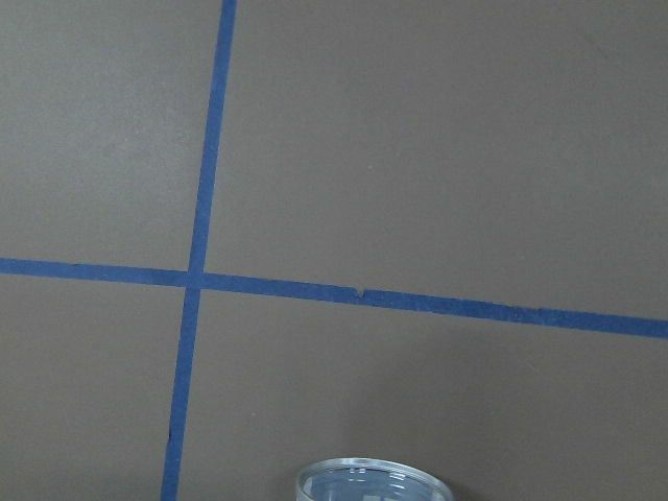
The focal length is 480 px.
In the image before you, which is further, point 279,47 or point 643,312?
point 279,47

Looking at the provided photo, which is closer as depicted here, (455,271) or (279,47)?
(455,271)

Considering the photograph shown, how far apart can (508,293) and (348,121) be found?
0.463 feet

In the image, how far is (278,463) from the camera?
0.285 metres

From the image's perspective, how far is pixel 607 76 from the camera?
28.4cm

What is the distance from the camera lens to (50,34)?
0.330 m

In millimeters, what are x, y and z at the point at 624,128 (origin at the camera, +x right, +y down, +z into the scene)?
(168, -72, 280)

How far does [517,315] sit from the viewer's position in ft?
0.908

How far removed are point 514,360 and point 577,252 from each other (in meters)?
0.072

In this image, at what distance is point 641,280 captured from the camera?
0.888 ft

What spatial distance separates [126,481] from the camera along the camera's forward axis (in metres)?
0.294

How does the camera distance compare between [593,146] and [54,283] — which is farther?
[54,283]

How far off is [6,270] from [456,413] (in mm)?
299

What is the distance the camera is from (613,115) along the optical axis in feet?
0.923

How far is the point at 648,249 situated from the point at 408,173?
0.141 meters

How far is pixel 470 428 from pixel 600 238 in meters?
0.131

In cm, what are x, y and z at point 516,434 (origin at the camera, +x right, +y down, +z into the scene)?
(10.2, 10.2, 27.1)

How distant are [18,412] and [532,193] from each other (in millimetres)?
346

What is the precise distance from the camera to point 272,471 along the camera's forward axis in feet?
0.934

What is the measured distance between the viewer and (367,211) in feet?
0.961

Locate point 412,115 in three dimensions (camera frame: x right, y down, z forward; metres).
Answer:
(0.048, -0.084, 0.296)
